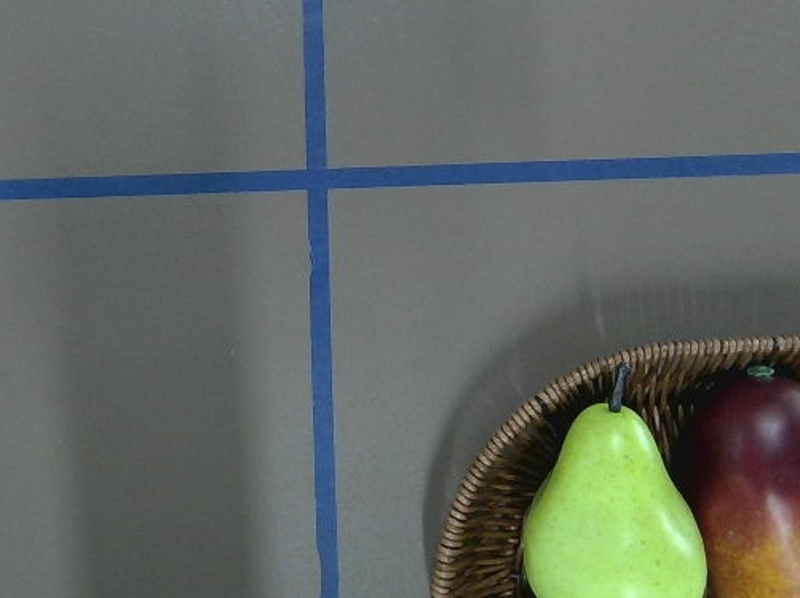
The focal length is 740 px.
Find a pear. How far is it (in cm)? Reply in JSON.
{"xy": [610, 541], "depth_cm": 28.7}
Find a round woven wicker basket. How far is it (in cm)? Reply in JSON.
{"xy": [476, 571], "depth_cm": 33.6}
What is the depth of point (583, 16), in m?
0.358
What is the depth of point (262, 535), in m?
0.360
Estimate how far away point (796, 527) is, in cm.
28.9
